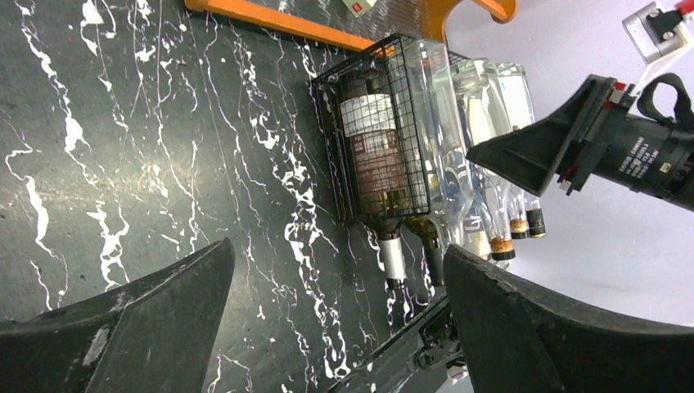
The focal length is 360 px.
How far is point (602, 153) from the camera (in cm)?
28.3
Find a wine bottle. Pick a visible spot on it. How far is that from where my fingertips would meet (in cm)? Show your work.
Where the fingertips would meet: at (335, 242), depth ≈ 14.9 cm
Wine bottle: at (367, 115), depth ≈ 44.6 cm
Forward = object depth - fingertip depth = 44.6 - 14.9 = 29.7 cm
Right of the fingertips ≈ 3.7 cm
Down from the fingertips ≈ -12.5 cm
Straight-line distance = √(forward² + right² + down²) = √(29.7² + 3.7² + (-12.5)²) = 32.4 cm
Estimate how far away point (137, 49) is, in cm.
33.0
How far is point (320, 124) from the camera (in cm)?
48.2
